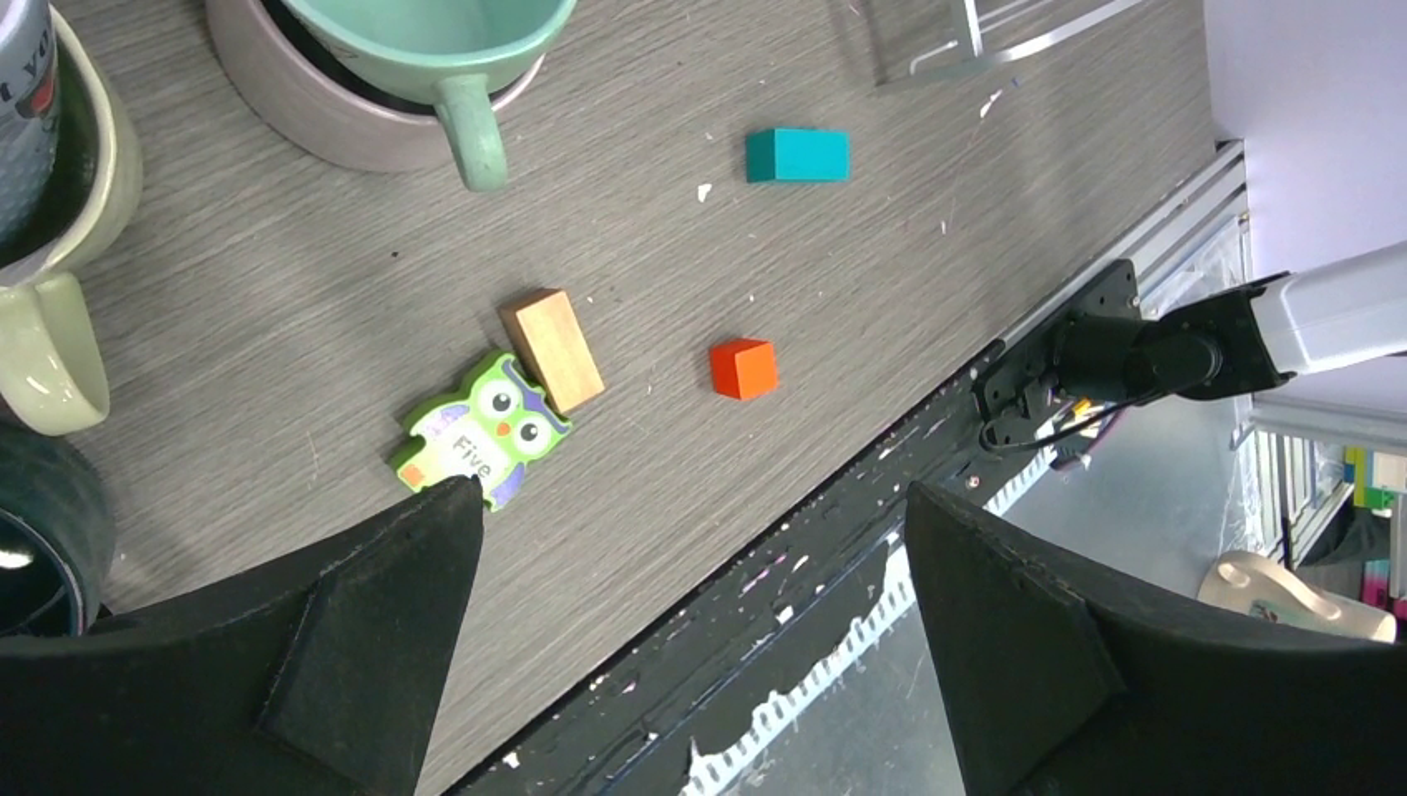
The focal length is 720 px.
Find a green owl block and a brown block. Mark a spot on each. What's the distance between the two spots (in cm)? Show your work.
Green owl block: at (490, 427), depth ≈ 31.1 cm
Brown block: at (540, 319), depth ≈ 30.8 cm
Offset across the image ≈ 5.2 cm
Depth offset = 31.1 − 30.8 = 0.3 cm
Straight-line distance = √(offset across the image² + depth offset²) = √(5.2² + 0.3²) = 5.2 cm
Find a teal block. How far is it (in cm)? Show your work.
Pixel: (793, 156)
Edges: (747, 155), (848, 155)
Size in the image = 848 − 747 = 101 px
True size ≈ 5.5 cm
Distance = focal length × true size ÷ size in the image = 720 × 5.5 ÷ 101 = 39.2 cm
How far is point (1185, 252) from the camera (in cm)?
63.6
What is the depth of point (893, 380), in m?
0.47
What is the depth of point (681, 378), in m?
0.38
